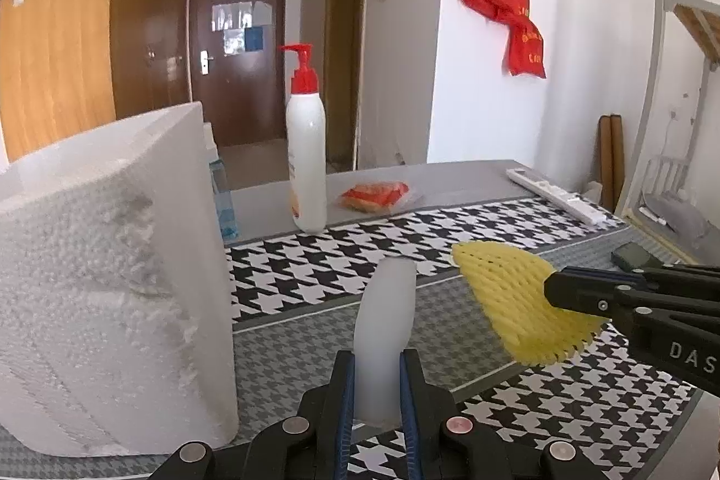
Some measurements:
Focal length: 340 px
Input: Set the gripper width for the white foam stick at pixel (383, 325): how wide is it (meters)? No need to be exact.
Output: 0.02 m
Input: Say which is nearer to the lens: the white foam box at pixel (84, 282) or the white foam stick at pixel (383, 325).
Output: the white foam box
